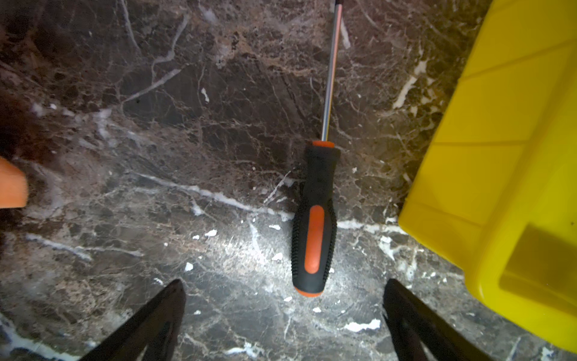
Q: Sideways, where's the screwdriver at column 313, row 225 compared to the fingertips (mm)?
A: Right: 21 mm.
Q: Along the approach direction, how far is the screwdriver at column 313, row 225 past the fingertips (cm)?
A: Roughly 4.1 cm.
